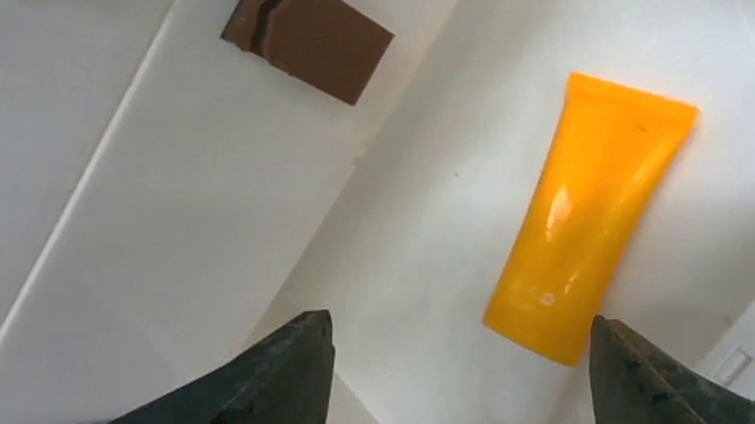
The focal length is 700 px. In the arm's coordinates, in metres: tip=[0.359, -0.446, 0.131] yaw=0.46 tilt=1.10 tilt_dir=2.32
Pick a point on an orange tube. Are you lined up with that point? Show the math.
Orange tube: at (625, 128)
Where the gripper would land if lowered vertically: (613, 339)
Offset right in the picture ≈ 0.013 m
Offset up in the picture ≈ 0.066 m
Picture right, in the arm's axes = (cos(yaw), sin(yaw)) = (cos(0.46), sin(0.46)) = (0.896, 0.444)
Picture up, in the arm's axes = (-sin(yaw), cos(yaw)) = (-0.444, 0.896)
Move = offset right × picture right + offset up × picture up = 0.013 × (0.896, 0.444) + 0.066 × (-0.444, 0.896) = (-0.018, 0.065) m
Target = tip + move = (0.359, -0.446) + (-0.018, 0.065) = (0.341, -0.381) m
Distance to move = √((-0.018)² + 0.065²) = 0.067 m
Lined up (within 0.02 m)? 0.067 ≥ 0.02, so no
